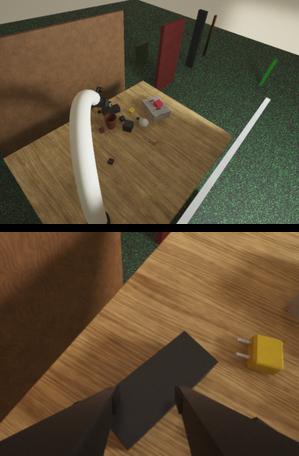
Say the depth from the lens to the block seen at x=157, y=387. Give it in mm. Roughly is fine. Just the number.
180
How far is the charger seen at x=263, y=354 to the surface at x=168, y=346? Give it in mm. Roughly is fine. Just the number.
106
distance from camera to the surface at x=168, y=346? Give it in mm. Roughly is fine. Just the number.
199
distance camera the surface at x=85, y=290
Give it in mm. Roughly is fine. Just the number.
618
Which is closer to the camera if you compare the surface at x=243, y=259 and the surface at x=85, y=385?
surface at x=85, y=385
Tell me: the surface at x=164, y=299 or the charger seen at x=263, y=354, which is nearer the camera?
charger seen at x=263, y=354
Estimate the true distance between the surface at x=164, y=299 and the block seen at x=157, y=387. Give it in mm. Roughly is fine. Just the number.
133
